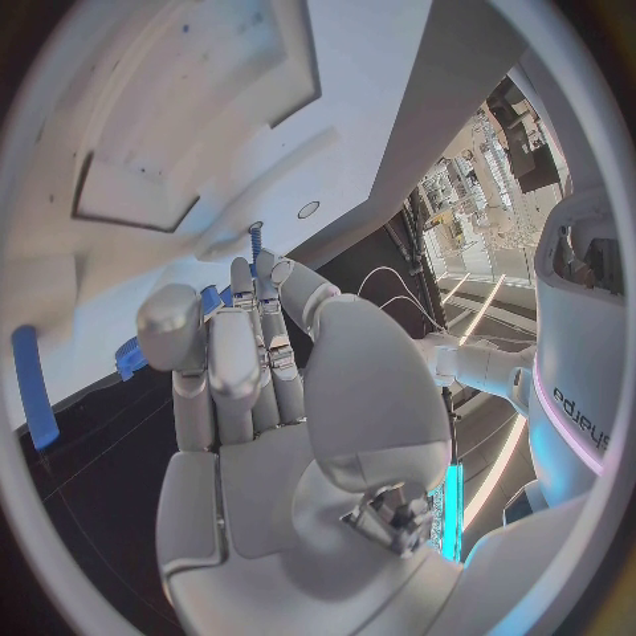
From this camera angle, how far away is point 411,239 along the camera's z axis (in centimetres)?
63.0

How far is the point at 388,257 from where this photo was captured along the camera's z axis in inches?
25.40

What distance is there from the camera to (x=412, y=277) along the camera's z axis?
637mm

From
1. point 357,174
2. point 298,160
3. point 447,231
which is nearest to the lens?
point 298,160

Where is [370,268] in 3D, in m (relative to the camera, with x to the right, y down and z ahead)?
(0.224, -0.151, 0.654)

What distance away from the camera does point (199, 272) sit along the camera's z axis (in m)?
0.128

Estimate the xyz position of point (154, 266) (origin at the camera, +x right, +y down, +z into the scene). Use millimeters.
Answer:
(-95, -25, 82)

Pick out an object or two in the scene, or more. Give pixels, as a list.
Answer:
- small blue pin [255, 241]

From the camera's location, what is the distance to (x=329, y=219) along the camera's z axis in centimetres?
21.6

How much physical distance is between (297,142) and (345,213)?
17.8 centimetres

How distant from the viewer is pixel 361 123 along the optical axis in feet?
0.264

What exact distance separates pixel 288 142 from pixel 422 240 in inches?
26.69

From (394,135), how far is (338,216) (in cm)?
12.5

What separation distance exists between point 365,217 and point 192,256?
1.034 ft

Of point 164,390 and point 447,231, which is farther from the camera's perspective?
point 447,231

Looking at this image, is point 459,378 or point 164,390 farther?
point 164,390

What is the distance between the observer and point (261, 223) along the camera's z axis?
122 mm

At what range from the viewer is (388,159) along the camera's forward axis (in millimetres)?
141
